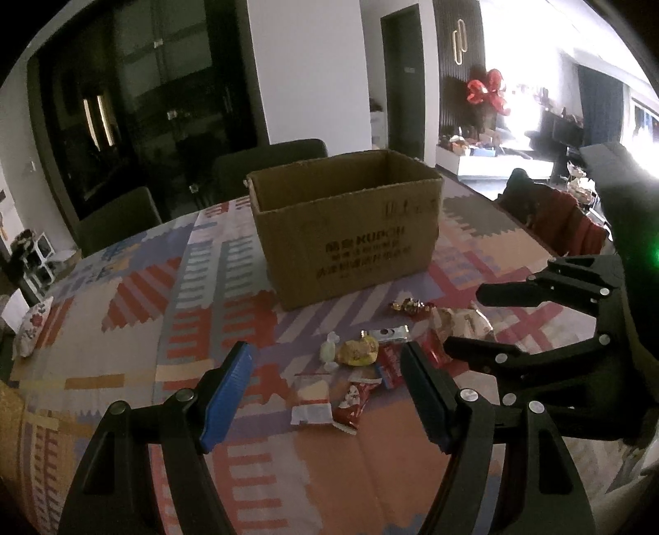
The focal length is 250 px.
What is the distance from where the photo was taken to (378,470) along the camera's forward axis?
0.608 feet

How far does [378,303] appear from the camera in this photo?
0.34 metres

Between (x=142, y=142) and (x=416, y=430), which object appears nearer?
(x=416, y=430)

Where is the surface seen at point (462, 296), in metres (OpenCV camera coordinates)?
(0.197, 0.023, 0.329)

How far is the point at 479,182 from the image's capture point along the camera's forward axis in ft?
7.28

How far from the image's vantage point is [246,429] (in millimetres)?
226

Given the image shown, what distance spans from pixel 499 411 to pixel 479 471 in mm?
33

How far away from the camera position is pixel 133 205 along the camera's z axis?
63.9 centimetres

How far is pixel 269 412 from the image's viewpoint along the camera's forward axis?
0.786 feet

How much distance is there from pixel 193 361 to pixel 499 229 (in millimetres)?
602

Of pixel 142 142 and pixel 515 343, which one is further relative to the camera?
pixel 142 142

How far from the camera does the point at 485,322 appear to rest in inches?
9.79

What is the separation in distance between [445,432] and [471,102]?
114.10 inches

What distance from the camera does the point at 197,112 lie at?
41.64 inches

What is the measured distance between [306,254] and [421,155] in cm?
302.2

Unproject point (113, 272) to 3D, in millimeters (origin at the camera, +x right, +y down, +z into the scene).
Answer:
(-550, -20, 481)

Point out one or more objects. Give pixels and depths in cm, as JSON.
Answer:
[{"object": "white pouch", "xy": [312, 402], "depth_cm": 23.5}, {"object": "pale wrapped candy", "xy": [330, 349], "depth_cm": 28.2}, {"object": "cardboard box", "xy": [350, 239], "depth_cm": 28.8}, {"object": "yellow packet", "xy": [359, 351], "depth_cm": 26.9}, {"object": "patterned table", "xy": [124, 329], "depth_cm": 33.9}]
